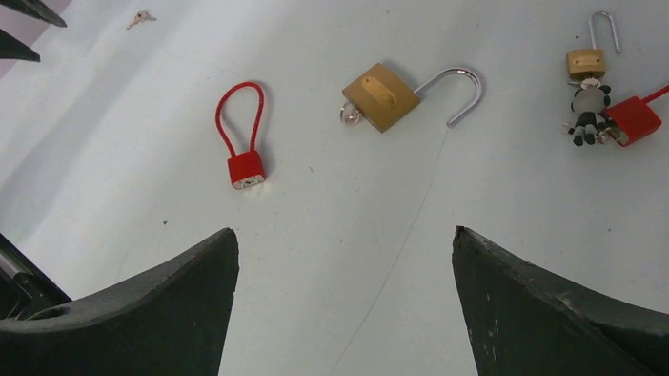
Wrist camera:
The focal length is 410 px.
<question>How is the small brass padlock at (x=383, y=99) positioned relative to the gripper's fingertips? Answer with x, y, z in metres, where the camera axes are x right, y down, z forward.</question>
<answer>[0.038, -0.105, 0.260]</answer>
